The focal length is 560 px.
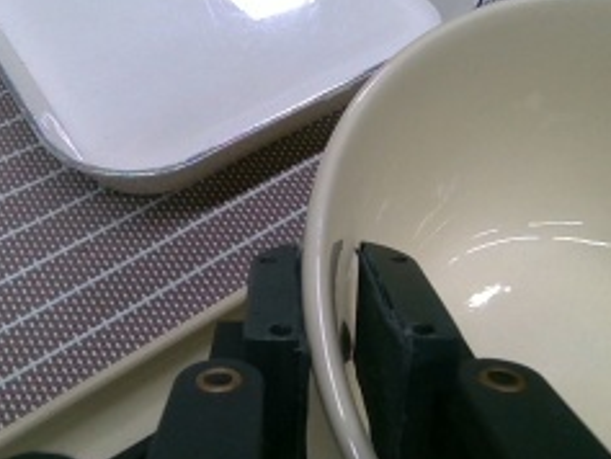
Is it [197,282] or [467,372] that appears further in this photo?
[197,282]

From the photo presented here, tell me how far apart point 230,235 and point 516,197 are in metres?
0.07

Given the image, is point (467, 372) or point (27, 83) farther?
point (27, 83)

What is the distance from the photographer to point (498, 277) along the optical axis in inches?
5.25

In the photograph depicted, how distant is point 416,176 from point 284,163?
0.06 meters

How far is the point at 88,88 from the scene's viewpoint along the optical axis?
176 millimetres

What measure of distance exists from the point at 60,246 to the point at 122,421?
53 millimetres

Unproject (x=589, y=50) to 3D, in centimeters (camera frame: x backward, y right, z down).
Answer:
(-10.3, 4.9, -3.1)

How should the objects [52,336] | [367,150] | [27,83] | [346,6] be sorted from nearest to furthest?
1. [367,150]
2. [52,336]
3. [27,83]
4. [346,6]

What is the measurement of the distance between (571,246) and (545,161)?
2.4 cm

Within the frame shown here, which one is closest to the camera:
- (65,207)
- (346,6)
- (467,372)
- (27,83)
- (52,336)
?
(467,372)

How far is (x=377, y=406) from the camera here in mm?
80

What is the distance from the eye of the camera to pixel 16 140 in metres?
0.17

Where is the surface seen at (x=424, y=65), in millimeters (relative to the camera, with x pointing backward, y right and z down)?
(-97, 20, -27)

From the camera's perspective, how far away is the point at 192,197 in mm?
158

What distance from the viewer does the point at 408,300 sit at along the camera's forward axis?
7.8cm

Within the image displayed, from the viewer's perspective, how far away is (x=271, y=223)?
15.6 cm

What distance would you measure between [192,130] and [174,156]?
11 mm

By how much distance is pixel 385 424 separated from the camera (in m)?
0.08

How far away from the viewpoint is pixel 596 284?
12.9 cm

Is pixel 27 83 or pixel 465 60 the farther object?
pixel 27 83

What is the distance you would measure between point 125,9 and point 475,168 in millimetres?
142

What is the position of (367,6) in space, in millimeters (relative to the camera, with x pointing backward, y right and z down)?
(-205, 22, -79)
